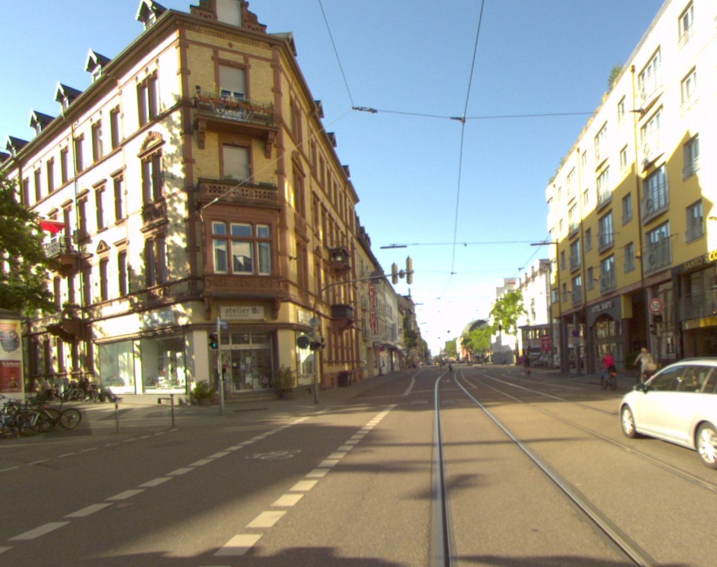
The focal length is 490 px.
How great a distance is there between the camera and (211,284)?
21.5m

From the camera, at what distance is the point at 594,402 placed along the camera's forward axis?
15.5 meters

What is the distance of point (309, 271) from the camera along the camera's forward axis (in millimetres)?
27375

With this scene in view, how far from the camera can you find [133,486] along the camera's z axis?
7.53m

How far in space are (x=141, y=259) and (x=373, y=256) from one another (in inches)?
1239

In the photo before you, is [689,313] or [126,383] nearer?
[689,313]

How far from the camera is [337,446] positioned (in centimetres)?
983

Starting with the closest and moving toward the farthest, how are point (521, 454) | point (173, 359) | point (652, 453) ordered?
point (652, 453) → point (521, 454) → point (173, 359)

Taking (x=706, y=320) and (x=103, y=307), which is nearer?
(x=706, y=320)

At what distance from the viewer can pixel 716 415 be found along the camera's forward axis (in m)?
5.32

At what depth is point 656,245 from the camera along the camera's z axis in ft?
76.3

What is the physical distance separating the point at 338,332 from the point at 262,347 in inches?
389

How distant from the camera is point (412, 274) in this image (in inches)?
831

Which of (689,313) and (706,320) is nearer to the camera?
(706,320)

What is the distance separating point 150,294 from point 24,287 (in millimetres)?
4650

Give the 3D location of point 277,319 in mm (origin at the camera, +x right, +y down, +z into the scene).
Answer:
(-3492, 1770, 22873)

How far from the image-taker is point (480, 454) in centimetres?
804

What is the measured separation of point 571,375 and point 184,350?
26489 mm

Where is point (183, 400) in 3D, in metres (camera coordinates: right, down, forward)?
(-7.49, 5.21, 22.19)

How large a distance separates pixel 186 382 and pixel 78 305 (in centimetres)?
1225

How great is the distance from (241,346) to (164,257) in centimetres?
527

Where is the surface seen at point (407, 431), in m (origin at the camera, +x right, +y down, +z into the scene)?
(1.19, 3.54, 11.27)

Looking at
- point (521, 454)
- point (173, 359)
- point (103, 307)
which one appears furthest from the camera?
point (103, 307)
